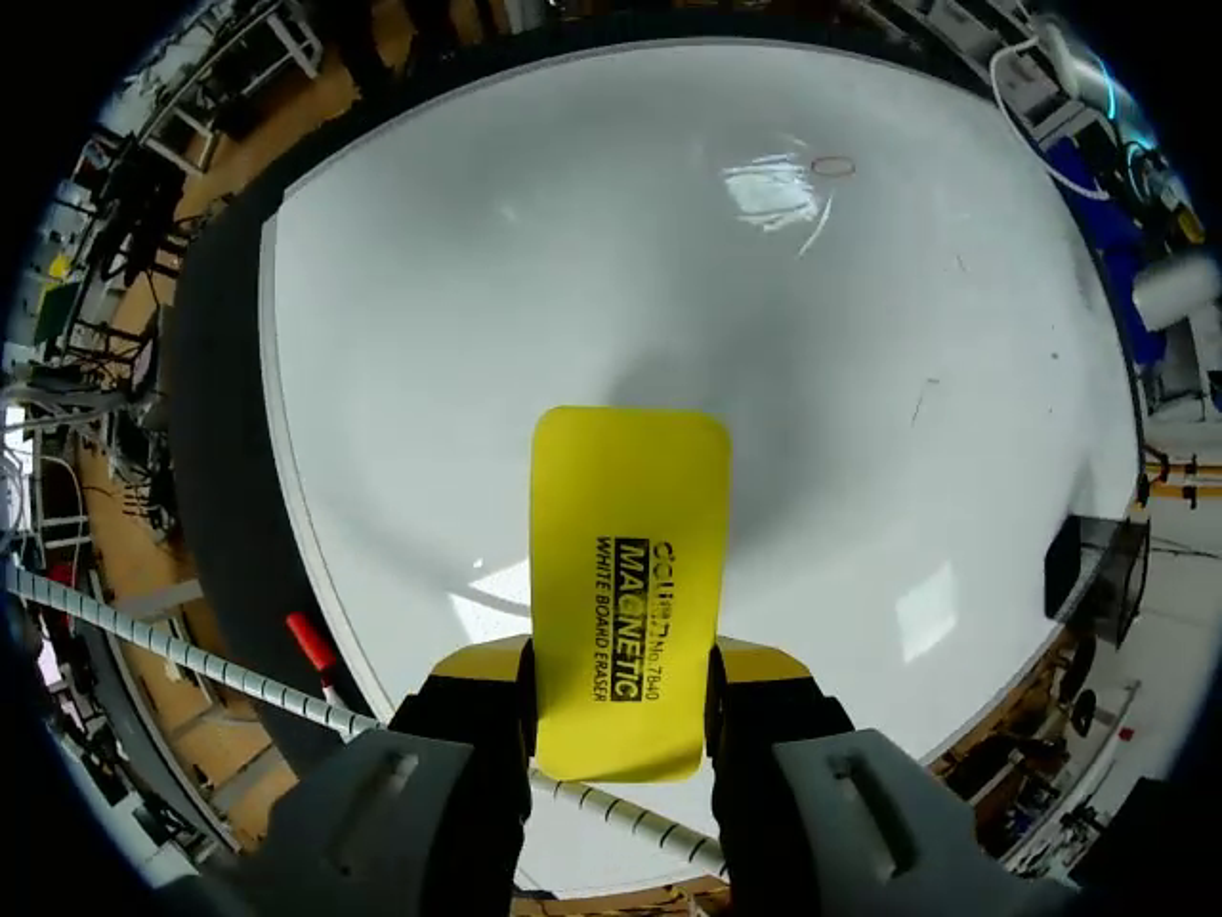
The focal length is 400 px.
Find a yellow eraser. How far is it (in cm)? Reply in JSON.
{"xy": [631, 482], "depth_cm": 8.8}
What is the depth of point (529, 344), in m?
0.174
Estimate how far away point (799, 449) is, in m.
0.176
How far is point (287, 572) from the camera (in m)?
0.174
